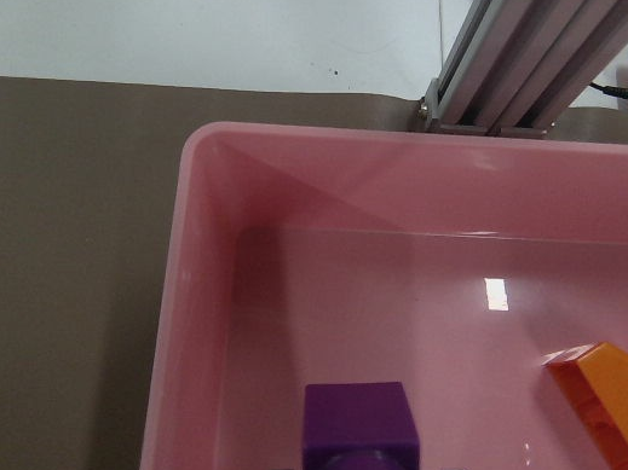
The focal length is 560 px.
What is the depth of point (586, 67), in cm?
25.3
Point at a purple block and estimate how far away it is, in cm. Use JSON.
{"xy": [359, 430], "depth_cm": 14.6}
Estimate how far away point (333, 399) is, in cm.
16.0
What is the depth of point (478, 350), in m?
0.29
